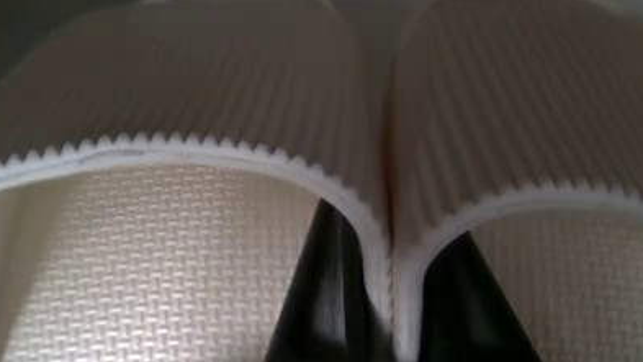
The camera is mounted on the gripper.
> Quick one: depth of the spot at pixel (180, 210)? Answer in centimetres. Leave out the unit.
14.5
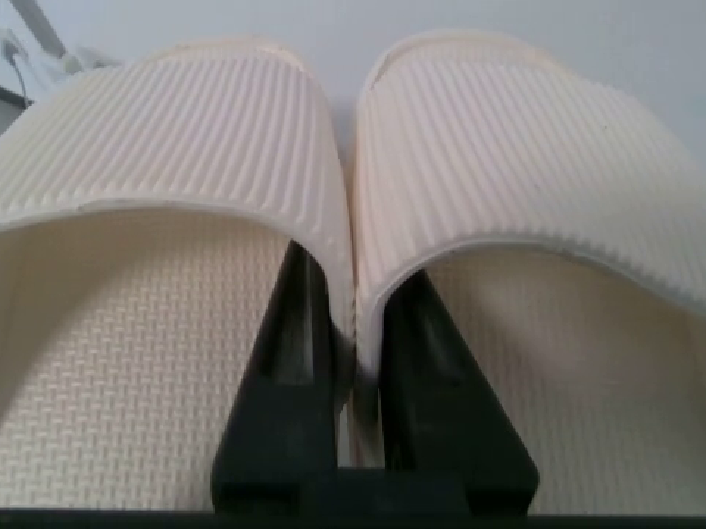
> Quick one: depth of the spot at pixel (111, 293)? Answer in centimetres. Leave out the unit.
13.1
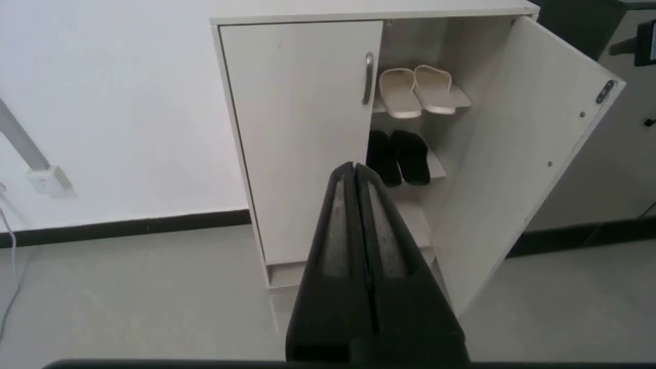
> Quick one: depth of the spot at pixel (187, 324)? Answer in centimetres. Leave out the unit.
103.8
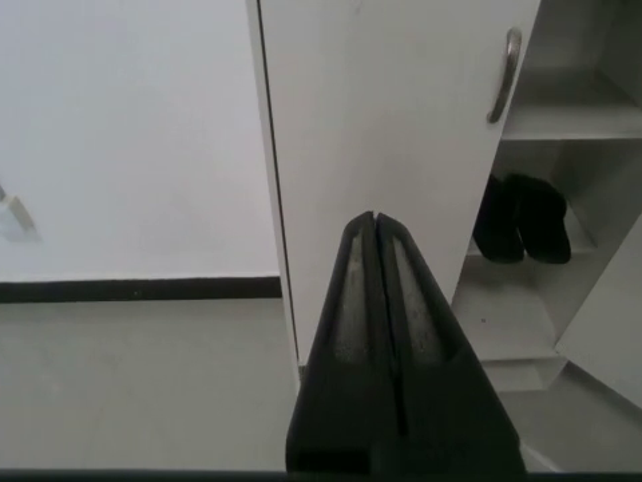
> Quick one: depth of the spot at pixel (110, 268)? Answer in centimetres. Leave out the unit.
110.2
